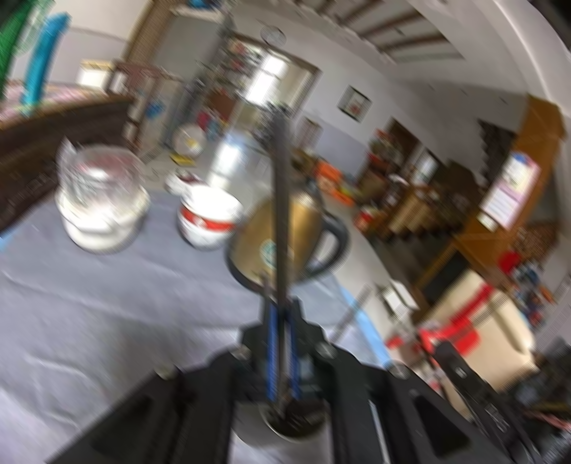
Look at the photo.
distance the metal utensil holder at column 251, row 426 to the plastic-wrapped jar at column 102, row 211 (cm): 34.5
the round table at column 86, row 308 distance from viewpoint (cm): 23.0
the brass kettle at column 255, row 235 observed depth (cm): 41.6
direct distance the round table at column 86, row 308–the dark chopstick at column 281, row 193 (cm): 33.6
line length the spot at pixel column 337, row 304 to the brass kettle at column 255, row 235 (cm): 27.6
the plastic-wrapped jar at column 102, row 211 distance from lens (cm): 26.8
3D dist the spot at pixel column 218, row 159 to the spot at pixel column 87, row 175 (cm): 296.9
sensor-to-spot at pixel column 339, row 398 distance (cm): 5.5
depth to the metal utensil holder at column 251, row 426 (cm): 18.6
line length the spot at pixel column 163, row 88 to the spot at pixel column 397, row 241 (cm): 318.6
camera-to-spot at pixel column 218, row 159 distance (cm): 299.5
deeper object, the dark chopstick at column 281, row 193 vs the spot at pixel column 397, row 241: spot at pixel column 397, row 241
